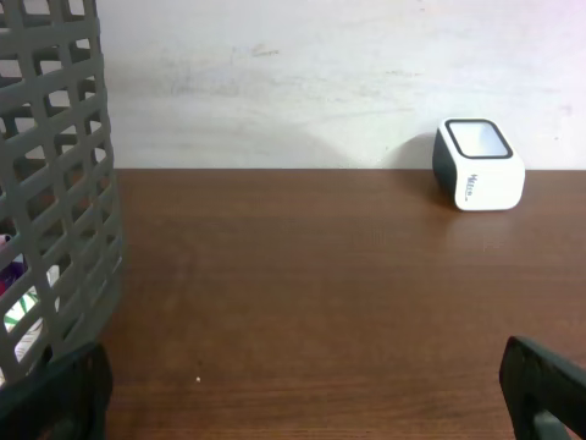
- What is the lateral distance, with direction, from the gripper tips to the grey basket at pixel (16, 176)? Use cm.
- Left 14.8 cm
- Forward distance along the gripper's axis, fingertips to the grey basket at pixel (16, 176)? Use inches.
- 4.6 in
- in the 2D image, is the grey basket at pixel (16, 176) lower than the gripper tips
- No
